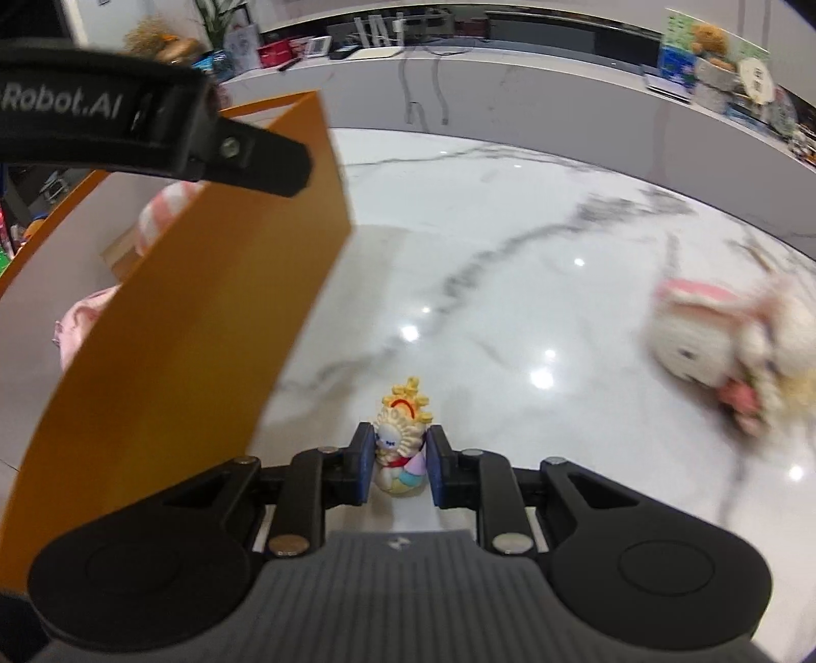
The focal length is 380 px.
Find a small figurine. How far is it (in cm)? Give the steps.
Pixel: (401, 424)
Opposite edges: (393, 494), (408, 378)
Apparent size = √((408 - 393)² + (494 - 378)²) = 117 px
Physical size ≈ 4.7 cm
Distance from the camera = focal length · physical size / apparent size = 380 · 4.7 / 117 = 15.3 cm
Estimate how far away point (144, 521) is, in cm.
5.4
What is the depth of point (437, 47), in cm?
108.7
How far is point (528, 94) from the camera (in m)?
0.960
